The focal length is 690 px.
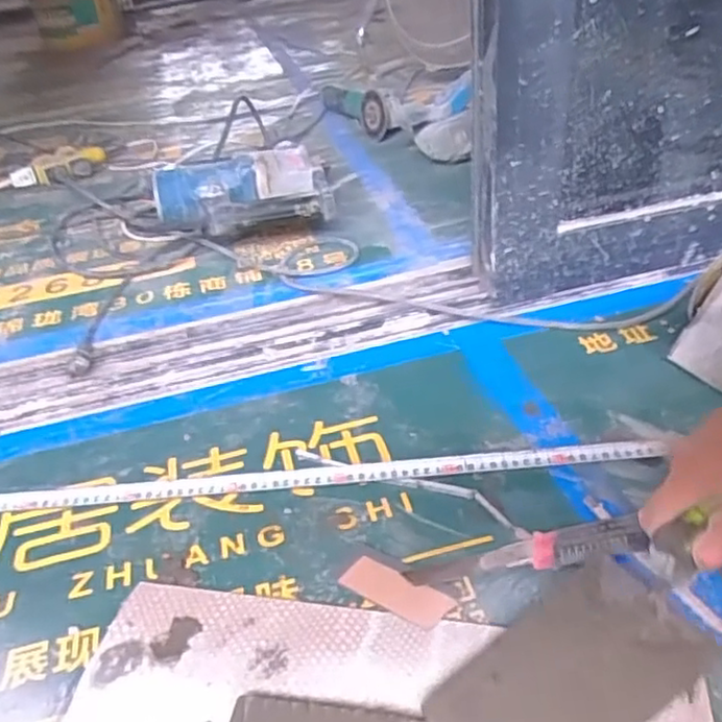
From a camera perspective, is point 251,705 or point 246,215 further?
point 246,215

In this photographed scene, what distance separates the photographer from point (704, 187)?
2.716ft

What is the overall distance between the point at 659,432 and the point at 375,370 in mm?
294

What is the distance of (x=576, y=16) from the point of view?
673mm

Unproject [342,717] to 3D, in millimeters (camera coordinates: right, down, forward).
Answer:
(-11, 224, 435)

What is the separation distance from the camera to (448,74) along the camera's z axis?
152.7 centimetres

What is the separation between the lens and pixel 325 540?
1.910ft

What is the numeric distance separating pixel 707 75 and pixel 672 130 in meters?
0.063

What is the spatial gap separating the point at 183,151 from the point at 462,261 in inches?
27.76

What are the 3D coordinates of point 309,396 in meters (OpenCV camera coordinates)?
(-0.055, 0.038, 0.738)

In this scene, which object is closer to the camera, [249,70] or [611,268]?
[611,268]

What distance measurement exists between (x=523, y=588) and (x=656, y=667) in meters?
0.112

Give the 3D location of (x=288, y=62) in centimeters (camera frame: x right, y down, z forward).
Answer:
(-19.0, -78.2, 181.0)

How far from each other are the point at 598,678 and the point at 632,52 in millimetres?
598

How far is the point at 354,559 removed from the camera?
1.849ft

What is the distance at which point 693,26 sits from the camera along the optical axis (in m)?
0.709

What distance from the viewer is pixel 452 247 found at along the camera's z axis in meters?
0.921

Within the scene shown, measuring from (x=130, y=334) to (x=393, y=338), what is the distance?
314 mm

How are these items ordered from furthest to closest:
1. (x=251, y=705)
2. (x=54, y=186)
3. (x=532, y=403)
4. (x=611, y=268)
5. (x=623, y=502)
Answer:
(x=54, y=186) → (x=611, y=268) → (x=532, y=403) → (x=623, y=502) → (x=251, y=705)

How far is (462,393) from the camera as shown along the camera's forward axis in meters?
0.720

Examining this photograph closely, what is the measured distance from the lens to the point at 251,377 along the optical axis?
78.1 cm

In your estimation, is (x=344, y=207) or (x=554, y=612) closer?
(x=554, y=612)

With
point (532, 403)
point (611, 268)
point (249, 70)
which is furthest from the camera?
point (249, 70)
